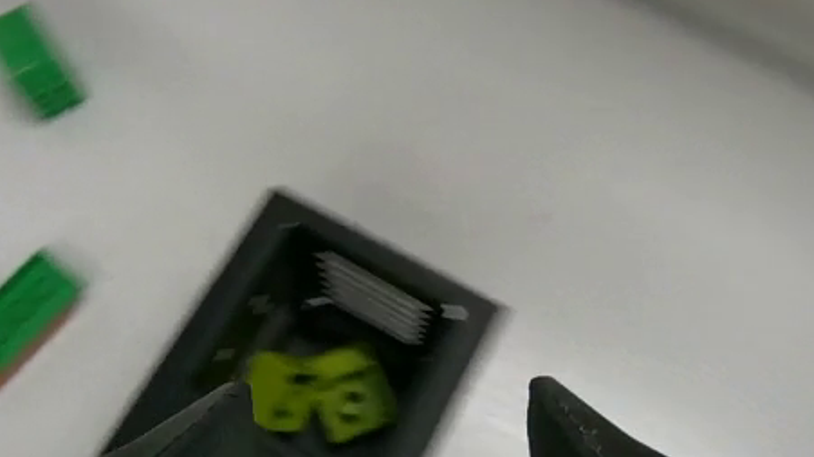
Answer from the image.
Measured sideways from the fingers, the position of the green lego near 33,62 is 21 centimeters to the left.
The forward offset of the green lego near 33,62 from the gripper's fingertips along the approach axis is 28 centimeters.
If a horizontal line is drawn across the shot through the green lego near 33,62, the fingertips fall below it.
